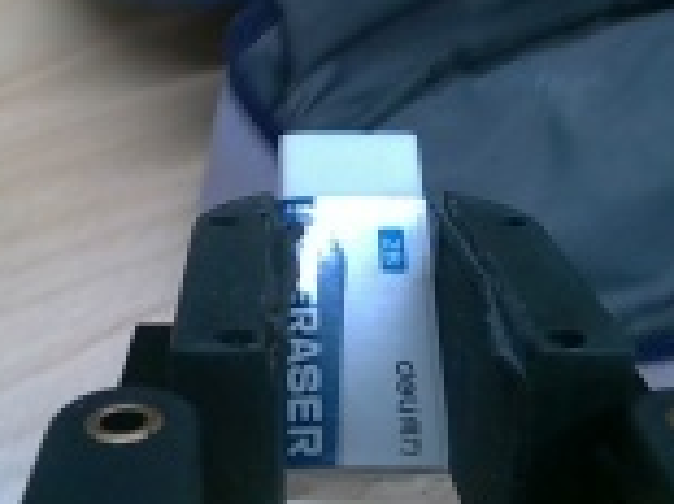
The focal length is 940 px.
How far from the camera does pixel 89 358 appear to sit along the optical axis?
7.43 inches

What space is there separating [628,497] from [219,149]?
134 mm

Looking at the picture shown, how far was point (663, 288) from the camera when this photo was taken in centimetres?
19.1

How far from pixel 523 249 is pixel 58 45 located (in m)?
0.186

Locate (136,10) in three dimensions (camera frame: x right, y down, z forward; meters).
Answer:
(-0.056, -0.067, 0.256)

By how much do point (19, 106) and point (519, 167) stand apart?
4.85 inches

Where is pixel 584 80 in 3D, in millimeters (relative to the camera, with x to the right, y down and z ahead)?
(63, -44, 246)

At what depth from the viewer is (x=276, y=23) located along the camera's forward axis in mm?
215

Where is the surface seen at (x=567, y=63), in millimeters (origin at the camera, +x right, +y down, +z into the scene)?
(59, -49, 249)

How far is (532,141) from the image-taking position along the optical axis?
23.0cm

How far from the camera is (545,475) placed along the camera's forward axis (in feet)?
0.258

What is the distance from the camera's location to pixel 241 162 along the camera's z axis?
18.2 cm

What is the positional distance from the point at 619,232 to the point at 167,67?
0.119 metres

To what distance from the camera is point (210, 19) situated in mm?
257

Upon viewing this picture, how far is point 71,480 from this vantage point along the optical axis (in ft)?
0.208

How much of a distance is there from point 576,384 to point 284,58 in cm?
15.7

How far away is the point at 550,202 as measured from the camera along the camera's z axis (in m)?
0.218
